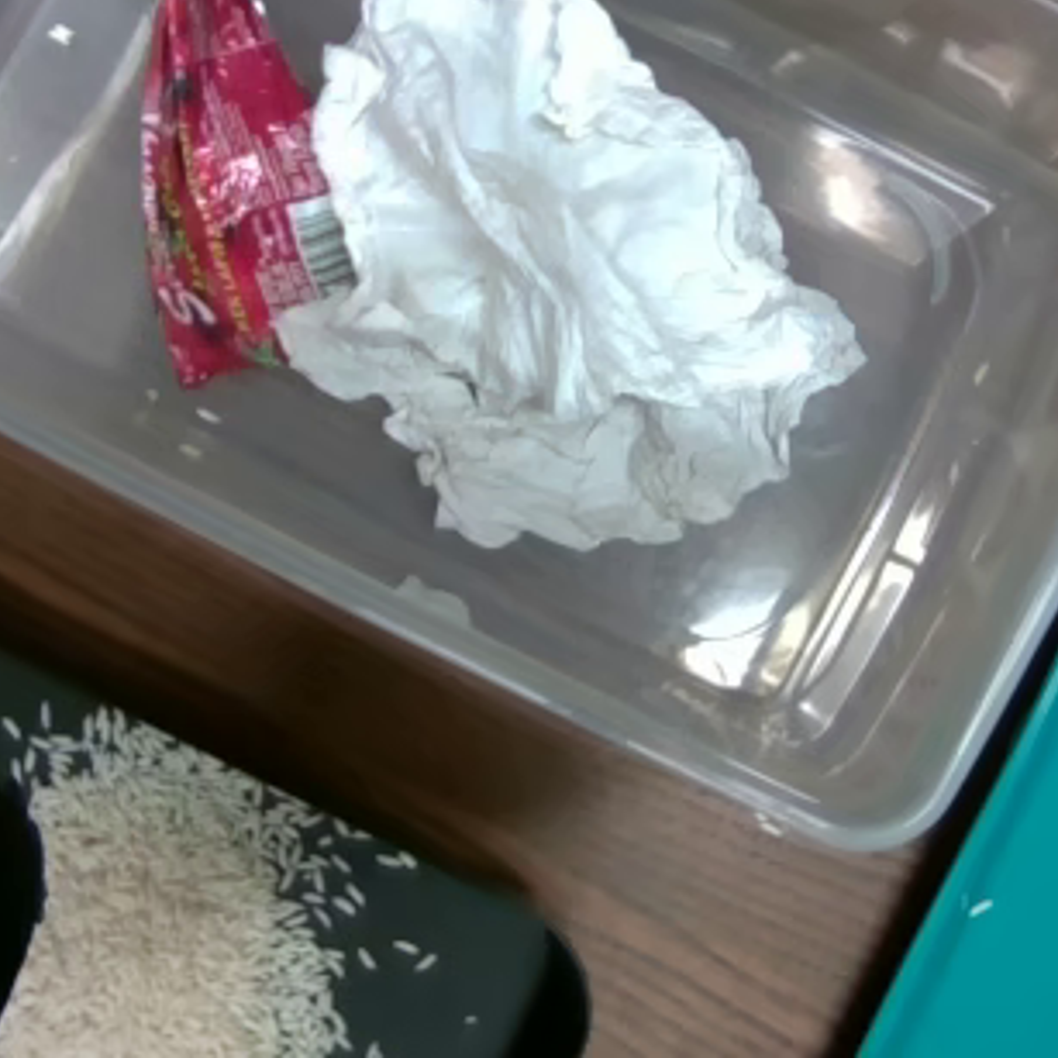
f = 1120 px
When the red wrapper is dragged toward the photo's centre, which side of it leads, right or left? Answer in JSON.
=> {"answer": "right"}
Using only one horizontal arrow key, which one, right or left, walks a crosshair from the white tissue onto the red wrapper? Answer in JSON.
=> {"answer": "left"}
